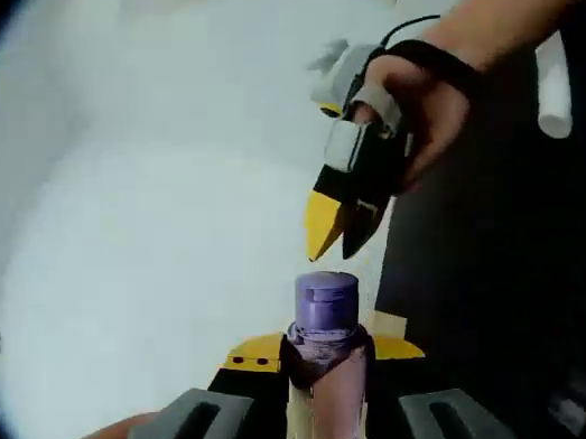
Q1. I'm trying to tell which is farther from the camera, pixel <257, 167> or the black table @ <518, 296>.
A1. pixel <257, 167>

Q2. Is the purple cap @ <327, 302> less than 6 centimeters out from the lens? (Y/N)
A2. N

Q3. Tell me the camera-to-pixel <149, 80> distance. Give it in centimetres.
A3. 56 centimeters

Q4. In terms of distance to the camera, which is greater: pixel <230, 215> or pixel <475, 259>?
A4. pixel <230, 215>

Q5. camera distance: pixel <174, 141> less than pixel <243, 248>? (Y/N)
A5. N

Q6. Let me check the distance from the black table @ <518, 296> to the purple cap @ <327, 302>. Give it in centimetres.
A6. 15 centimeters

